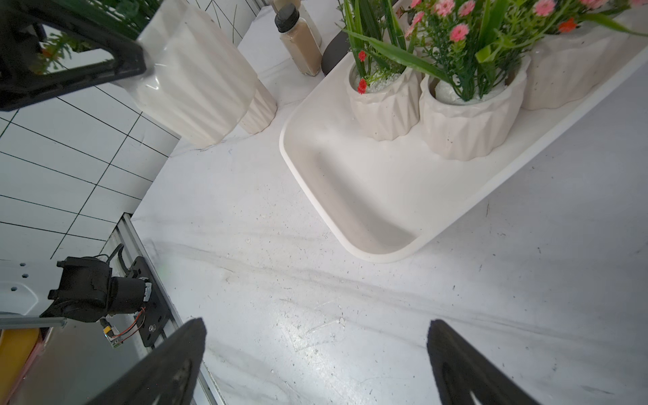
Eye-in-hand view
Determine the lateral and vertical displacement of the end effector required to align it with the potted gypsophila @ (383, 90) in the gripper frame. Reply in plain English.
Move the gripper 76 mm to the right and 79 mm up.
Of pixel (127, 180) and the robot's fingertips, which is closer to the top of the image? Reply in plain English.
Pixel (127, 180) is nearer the top of the image than the robot's fingertips.
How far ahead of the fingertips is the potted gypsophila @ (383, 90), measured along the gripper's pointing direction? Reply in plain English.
223 mm or so.
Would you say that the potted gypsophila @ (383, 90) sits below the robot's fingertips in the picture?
No.
